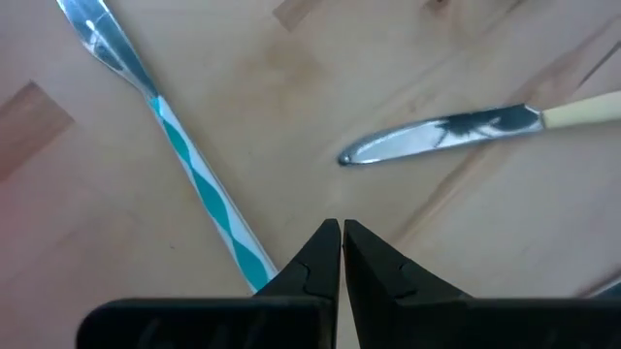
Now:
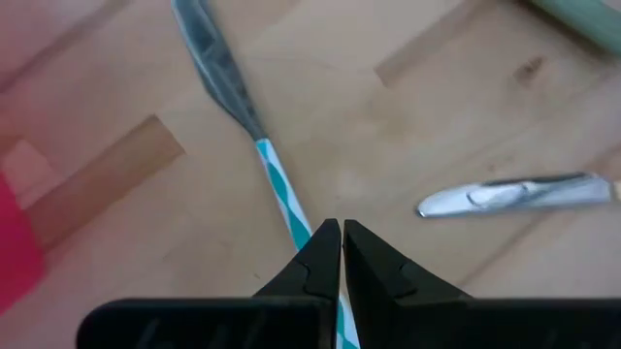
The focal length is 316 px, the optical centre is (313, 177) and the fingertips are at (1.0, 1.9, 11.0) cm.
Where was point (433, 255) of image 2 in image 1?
[360, 207]
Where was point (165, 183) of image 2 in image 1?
[55, 157]
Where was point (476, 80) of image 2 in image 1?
[385, 15]
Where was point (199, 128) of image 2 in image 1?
[86, 93]
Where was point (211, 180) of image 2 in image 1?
[106, 148]
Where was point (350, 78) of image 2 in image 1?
[247, 23]
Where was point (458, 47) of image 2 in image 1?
out of view
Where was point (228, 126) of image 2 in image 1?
[118, 86]
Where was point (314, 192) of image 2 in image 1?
[222, 149]
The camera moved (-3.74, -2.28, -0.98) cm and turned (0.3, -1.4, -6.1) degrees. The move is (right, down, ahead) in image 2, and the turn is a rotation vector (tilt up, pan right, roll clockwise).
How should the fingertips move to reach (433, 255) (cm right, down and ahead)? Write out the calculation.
Same point in image 1: (360, 207)
Lens distortion: small
Without the rotation = (360, 207) rotated by (-0.3, 1.4, 6.1) degrees = (364, 214)
Disparity in x = 364 - 433 = -69 px
Pixels from centre = 364 - 313 = 51 px
Depth = (focal length × move right - pixels from centre × move ahead) / disparity = (316 × (-3.74) - 51 × (-0.98)) / (-69) = (-1181.84 - (-49.98)) / (-69) = -1131.86 / (-69) = 16.4 cm
Right of the camera = (x - centre x) × depth / focal length = (433 - 313) × 16.4 / 316 = 6.2 cm
Down from the camera = (y - centre y) × depth / focal length = (255 - 177) × 16.4 / 316 = 4.0 cm
From the fingertips = (right, down, depth) - fingertips = (6.2, 4.0, 16.4) - (1.0, 1.9, 11.0) = (5.2, 2.1, 5.4) cm
Is that point where the fingertips would close? no
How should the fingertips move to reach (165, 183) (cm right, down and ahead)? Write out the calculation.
Same point in image 1: (55, 157)
Lens distortion: small
Without the rotation = (55, 157) rotated by (-0.3, 1.4, 6.1) degrees = (71, 133)
Disparity in x = 71 - 165 = -94 px
Pixels from centre = 71 - 313 = -242 px
Depth = (focal length × move right - pixels from centre × move ahead) / disparity = (316 × (-3.74) - (-242) × (-0.98)) / (-94) = (-1181.84 - 237.16) / (-94) = -1419 / (-94) = 15.1 cm
Right of the camera = (x - centre x) × depth / focal length = (165 - 313) × 15.1 / 316 = -7.1 cm
Down from the camera = (y - centre y) × depth / focal length = (183 - 177) × 15.1 / 316 = 0.3 cm
From the fingertips = (right, down, depth) - fingertips = (-7.1, 0.3, 15.1) - (1.0, 1.9, 11.0) = (-8.1, -1.6, 4.1) cm
Is that point where the fingertips would close? no
